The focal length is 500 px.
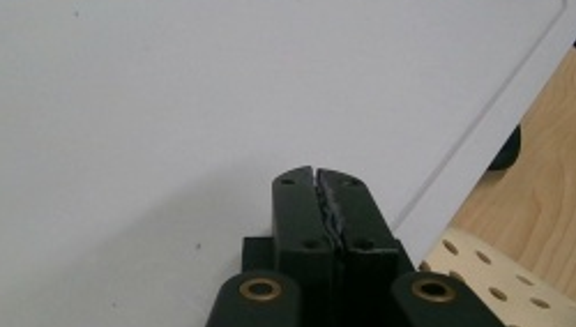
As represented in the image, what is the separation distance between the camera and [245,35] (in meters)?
0.140

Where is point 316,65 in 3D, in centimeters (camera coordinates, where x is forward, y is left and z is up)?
(14.2, -0.8, 2.7)

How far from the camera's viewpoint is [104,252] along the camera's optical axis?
9.8 centimetres

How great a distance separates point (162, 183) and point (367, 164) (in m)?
0.052

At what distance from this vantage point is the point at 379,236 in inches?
3.10

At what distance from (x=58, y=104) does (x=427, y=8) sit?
118mm

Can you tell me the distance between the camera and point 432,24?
166mm

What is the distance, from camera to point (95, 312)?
9.1 cm

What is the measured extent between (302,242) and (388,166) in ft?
0.196

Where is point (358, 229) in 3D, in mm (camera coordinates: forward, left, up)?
(80, -11, -11)

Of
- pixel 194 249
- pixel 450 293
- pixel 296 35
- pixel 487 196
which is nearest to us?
pixel 450 293

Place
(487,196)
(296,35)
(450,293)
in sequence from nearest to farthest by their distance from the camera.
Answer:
(450,293) < (296,35) < (487,196)

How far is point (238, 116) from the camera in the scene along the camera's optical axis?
0.411ft

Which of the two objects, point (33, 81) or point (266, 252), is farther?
point (33, 81)

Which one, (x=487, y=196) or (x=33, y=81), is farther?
(x=487, y=196)

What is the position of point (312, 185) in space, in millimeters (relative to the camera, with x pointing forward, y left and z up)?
(97, -5, -4)

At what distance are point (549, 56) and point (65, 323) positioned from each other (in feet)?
0.541

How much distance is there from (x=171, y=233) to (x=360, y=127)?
5.9cm

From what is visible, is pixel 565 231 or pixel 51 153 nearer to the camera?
pixel 51 153

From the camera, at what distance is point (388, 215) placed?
12.2 centimetres

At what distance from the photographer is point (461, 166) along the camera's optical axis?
13.5cm

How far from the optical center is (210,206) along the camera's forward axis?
0.110 metres
